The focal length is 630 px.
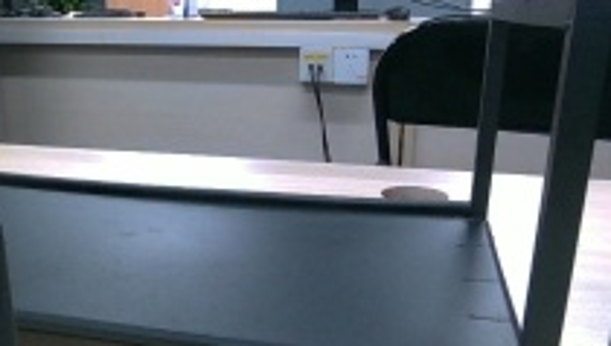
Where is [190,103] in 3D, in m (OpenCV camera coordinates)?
(-0.315, -0.189, 1.717)

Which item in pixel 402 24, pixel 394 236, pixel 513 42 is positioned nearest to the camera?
pixel 394 236

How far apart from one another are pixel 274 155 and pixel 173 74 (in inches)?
13.85

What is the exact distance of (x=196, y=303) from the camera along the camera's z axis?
0.268 metres

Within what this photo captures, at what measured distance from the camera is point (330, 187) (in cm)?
48.2

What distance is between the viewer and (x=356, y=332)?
0.248m

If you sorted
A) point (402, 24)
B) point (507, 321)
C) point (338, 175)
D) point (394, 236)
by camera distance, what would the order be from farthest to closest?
1. point (402, 24)
2. point (338, 175)
3. point (394, 236)
4. point (507, 321)

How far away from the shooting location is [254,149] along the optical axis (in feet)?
5.654

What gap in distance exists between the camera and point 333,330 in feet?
0.818

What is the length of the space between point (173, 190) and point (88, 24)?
4.657ft

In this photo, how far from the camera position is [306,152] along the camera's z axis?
170.1 cm

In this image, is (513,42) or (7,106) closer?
(513,42)

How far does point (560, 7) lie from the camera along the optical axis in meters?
0.178

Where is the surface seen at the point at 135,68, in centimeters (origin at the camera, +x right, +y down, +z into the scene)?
(-46.6, -28.5, 171.1)

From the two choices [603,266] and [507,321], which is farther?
[603,266]

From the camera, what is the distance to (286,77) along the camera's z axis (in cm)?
166.1

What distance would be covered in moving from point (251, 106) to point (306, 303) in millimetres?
1451

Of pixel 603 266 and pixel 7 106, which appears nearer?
pixel 603 266

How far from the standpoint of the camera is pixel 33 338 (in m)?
0.253

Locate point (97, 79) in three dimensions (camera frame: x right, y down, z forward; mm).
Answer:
(-580, -259, 1734)

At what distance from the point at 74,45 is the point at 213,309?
5.335 feet

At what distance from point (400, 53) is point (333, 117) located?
691 millimetres

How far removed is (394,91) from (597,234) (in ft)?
2.081
